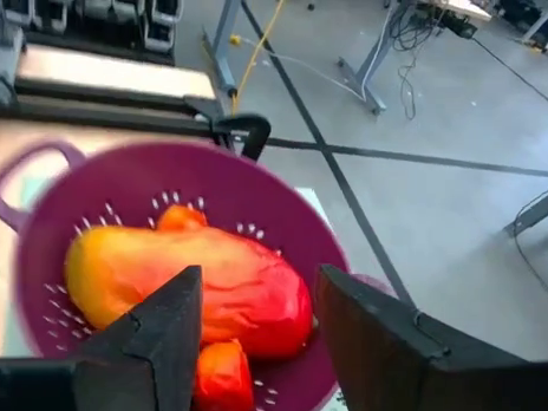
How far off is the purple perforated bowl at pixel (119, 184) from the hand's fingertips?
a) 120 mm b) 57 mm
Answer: a
